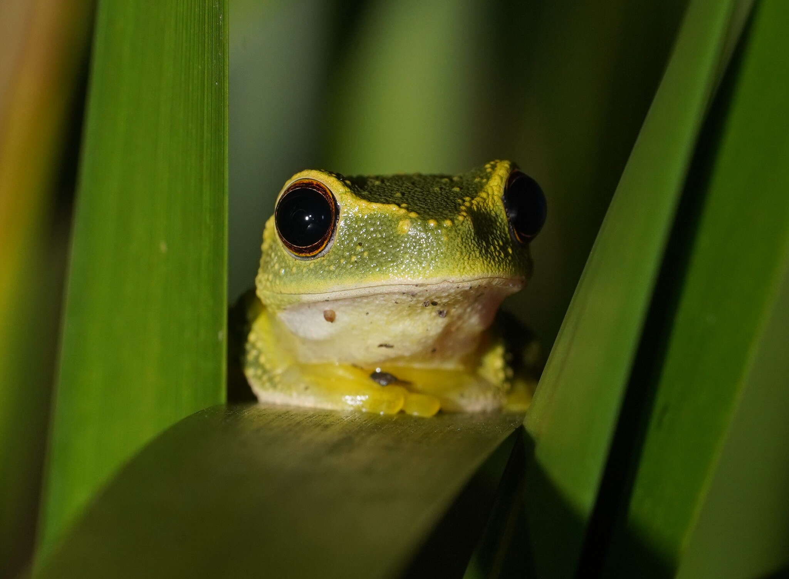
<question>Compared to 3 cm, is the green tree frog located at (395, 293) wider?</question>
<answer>No</answer>
